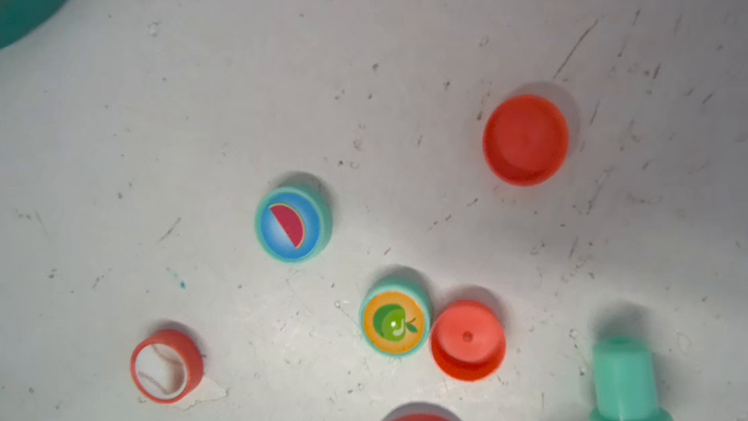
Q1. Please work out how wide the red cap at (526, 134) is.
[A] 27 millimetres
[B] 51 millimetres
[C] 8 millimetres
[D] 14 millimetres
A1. A

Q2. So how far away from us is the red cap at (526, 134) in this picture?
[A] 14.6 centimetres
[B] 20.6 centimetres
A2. A

